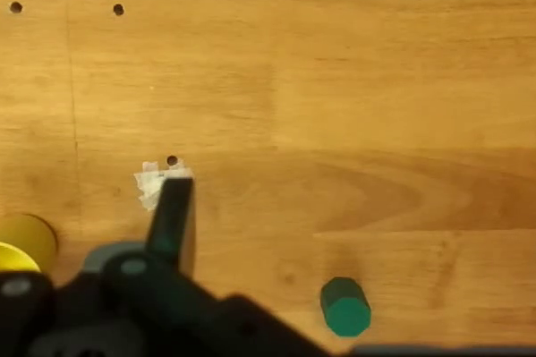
[request] Pretend the robot grabs the yellow cup and brings it to the green block at 344,298. Does the gripper carry it left or right in the frame?
[reply] right
[request] Is the width of the green block at 344,298 greater than 0.02 meters?
[reply] yes
